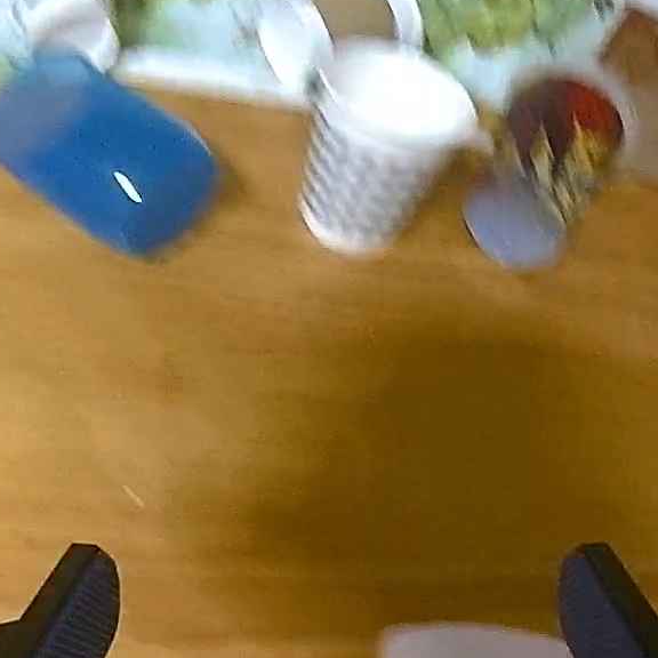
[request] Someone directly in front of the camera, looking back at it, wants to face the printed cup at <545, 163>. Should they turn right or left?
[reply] Left
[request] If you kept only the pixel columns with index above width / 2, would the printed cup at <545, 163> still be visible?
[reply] Yes
